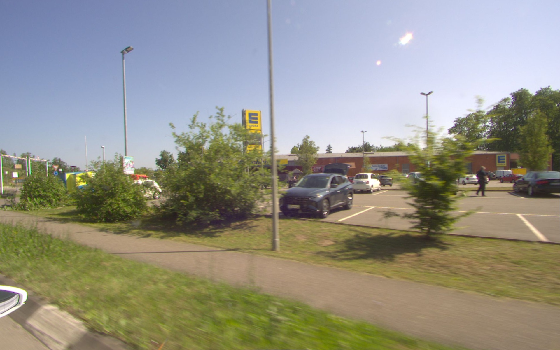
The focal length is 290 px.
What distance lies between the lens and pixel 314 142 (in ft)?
81.7

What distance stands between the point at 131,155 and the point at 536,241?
16.5 meters

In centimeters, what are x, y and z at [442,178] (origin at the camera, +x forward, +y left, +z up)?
(723, -408, 4)

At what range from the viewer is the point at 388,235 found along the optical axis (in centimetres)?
789

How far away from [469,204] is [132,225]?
15.3 m

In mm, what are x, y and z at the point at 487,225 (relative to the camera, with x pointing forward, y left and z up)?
(9052, -6547, -1387)

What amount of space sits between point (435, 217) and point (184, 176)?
26.5ft

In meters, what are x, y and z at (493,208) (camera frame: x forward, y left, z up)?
(12.86, -9.57, -1.20)

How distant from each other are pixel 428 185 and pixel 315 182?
5.43m

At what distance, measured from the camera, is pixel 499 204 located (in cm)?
1405

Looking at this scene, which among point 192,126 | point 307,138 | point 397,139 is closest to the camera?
point 397,139

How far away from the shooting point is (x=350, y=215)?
11.7 metres

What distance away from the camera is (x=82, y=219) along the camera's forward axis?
12839mm

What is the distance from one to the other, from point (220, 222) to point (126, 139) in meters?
7.97

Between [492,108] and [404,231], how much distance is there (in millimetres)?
3663

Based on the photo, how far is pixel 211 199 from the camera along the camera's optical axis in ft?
36.0

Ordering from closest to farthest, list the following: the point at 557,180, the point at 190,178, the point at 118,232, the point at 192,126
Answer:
the point at 118,232 < the point at 192,126 < the point at 190,178 < the point at 557,180

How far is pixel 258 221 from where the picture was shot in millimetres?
10368

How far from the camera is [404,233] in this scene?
26.5 ft

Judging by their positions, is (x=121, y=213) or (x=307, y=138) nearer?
(x=121, y=213)

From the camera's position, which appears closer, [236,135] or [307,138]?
[236,135]

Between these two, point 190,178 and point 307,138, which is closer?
point 190,178

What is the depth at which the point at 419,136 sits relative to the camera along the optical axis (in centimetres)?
786
